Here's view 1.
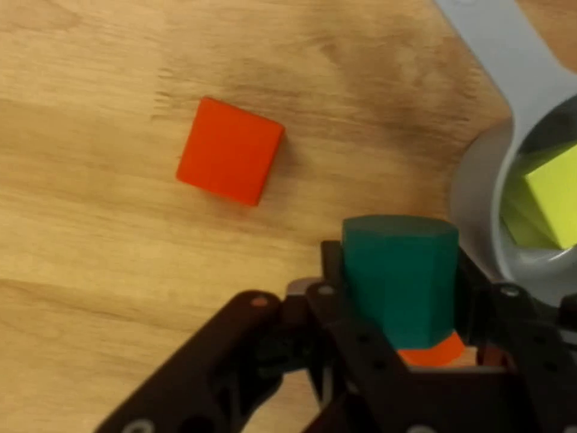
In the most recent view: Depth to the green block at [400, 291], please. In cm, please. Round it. about 13 cm
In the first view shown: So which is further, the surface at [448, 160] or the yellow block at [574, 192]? the surface at [448, 160]
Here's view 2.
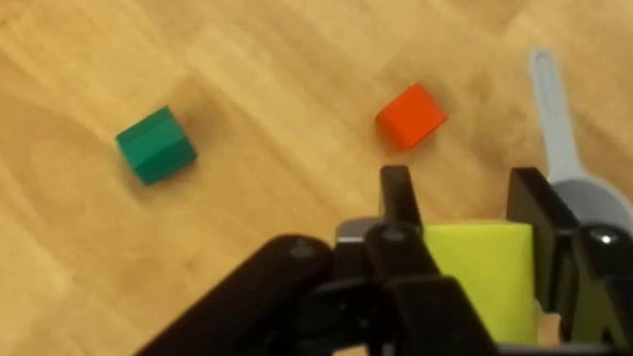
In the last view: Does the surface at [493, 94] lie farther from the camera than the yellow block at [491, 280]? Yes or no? yes
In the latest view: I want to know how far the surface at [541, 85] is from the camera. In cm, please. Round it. about 39 cm
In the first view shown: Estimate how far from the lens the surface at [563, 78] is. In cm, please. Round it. about 13 cm
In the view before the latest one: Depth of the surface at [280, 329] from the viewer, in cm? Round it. about 12 cm
